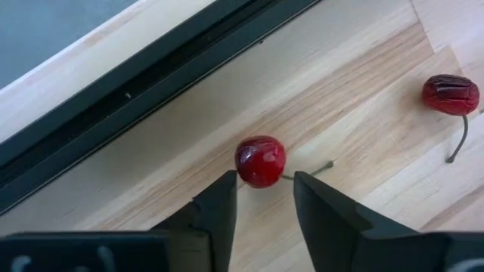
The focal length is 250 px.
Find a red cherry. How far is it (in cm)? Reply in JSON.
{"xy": [259, 153], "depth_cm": 10.4}
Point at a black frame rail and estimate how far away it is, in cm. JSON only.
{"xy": [41, 152], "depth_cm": 9.4}
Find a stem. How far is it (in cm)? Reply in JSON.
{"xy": [449, 161], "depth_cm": 13.5}
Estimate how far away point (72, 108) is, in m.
0.09
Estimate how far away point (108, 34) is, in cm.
10.8
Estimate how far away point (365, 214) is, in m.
0.07
